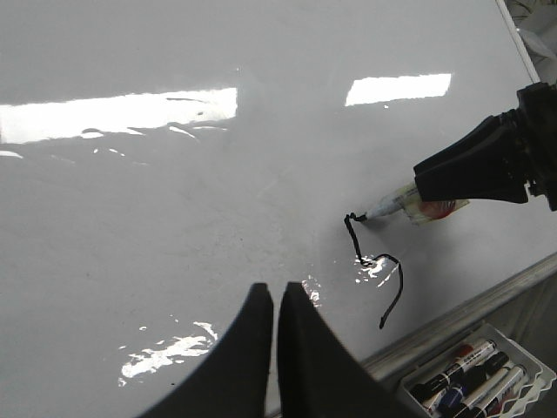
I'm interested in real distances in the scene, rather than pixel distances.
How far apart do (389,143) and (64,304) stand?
0.298 m

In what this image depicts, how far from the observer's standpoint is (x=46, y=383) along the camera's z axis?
21.5cm

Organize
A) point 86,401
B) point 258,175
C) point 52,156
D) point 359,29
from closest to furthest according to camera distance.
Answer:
point 86,401 < point 52,156 < point 258,175 < point 359,29

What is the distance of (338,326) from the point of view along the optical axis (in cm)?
31.5

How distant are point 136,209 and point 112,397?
0.340 feet

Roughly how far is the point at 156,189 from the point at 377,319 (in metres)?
0.196

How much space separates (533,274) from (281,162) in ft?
1.081

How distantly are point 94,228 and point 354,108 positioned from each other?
248 millimetres

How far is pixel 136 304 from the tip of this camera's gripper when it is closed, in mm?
157

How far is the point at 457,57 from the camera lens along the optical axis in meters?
0.512

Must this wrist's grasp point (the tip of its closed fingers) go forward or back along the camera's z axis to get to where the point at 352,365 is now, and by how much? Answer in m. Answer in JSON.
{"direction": "back", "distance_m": 0.041}

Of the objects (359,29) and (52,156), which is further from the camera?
(359,29)

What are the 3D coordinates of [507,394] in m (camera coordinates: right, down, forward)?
(0.270, 0.240, 0.511)

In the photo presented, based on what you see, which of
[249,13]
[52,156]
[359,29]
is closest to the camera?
[52,156]

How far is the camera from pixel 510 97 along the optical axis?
0.550 meters

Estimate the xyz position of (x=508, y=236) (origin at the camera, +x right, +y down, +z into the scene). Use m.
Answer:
(0.249, 0.048, 0.469)

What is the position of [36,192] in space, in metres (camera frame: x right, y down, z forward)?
(-0.133, 0.001, 0.238)

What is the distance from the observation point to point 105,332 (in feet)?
0.772

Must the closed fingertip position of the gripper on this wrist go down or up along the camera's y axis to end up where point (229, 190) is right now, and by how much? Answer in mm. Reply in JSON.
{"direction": "up", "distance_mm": 34}

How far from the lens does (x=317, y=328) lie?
87mm

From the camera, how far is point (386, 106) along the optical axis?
41.9 cm

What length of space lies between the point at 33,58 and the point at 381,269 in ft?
0.946

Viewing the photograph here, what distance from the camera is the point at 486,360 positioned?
0.554 metres

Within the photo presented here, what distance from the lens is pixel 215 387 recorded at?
67 mm

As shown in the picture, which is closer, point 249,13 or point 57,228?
point 57,228

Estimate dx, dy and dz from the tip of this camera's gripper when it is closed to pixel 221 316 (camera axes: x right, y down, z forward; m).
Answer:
(-0.036, 0.045, 0.154)

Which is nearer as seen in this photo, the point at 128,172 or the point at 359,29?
the point at 128,172
